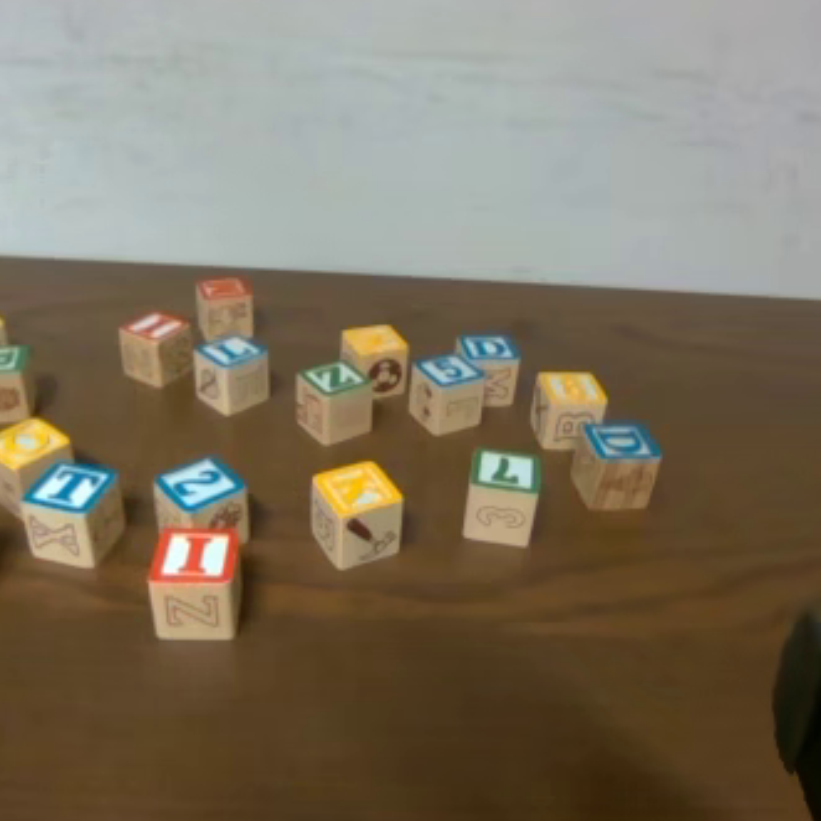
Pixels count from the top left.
From the fingertips, the distance to the yellow block near (x=358, y=487) comes to 24 centimeters.
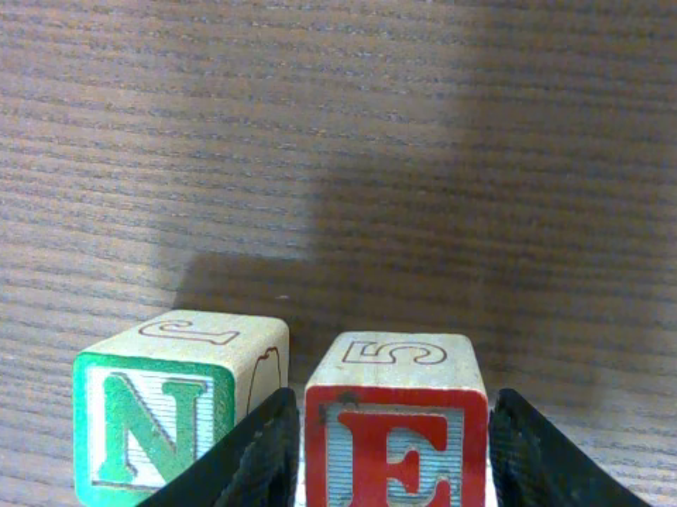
From the fingertips, the distance to the cube near (x=175, y=378) comes to 4 centimeters.
